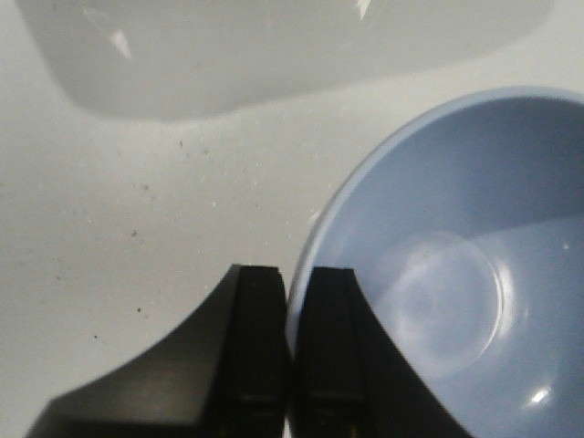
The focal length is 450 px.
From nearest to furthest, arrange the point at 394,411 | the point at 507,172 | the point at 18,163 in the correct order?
the point at 394,411 < the point at 507,172 < the point at 18,163

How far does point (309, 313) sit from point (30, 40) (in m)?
0.23

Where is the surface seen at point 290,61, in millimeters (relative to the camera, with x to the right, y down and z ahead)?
(-1, -73, 239)

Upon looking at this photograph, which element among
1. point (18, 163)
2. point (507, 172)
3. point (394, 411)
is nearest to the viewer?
point (394, 411)

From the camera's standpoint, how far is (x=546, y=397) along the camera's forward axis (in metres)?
0.15

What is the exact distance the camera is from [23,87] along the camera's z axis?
23.2 cm

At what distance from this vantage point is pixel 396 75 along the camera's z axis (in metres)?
0.24

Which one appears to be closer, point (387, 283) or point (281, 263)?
point (387, 283)

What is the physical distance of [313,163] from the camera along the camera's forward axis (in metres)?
0.23

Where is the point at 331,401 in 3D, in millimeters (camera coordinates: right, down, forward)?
(6, 33, 73)

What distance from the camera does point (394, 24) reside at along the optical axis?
0.24 metres

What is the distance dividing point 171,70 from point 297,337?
0.18 meters

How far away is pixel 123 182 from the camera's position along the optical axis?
9.01 inches

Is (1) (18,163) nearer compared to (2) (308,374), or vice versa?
(2) (308,374)

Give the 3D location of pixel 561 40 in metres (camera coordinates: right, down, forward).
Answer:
(0.147, -0.086, 0.246)

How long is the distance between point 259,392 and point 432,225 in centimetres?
10.1

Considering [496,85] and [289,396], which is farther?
[496,85]

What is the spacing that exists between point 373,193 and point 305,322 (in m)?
0.06

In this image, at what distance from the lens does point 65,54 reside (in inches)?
9.24

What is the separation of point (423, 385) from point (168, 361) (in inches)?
1.69

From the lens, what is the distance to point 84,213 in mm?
226

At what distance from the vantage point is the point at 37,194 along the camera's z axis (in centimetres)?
22.7
